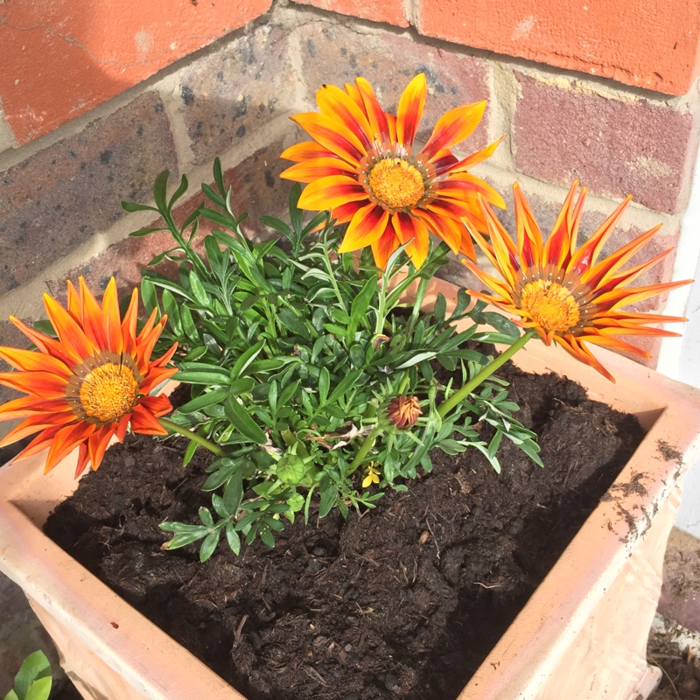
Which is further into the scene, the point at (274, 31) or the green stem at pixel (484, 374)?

the point at (274, 31)

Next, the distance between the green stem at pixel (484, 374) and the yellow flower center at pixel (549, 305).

3.6 cm

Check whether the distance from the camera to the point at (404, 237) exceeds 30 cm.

yes

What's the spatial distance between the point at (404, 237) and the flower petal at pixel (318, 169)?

4.3 cm

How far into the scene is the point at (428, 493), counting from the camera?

50.3 cm

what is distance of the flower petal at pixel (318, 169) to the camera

42.7 cm

